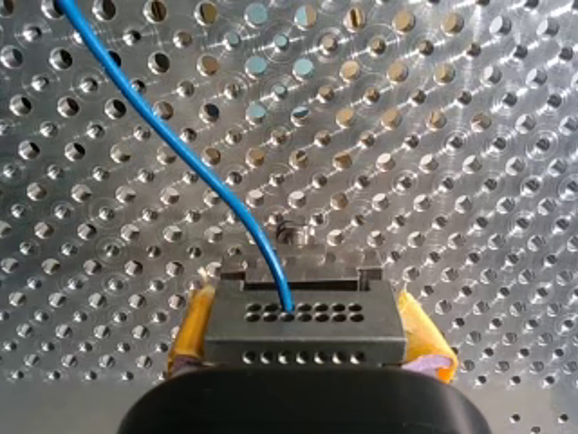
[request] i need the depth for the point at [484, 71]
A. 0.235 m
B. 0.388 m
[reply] A.
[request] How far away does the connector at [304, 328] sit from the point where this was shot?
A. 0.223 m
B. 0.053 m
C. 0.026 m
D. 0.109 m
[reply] D.
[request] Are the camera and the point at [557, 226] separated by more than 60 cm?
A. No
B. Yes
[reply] A.
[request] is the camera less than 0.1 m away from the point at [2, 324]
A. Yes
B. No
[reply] B.
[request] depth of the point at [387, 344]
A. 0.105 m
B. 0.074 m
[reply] A.
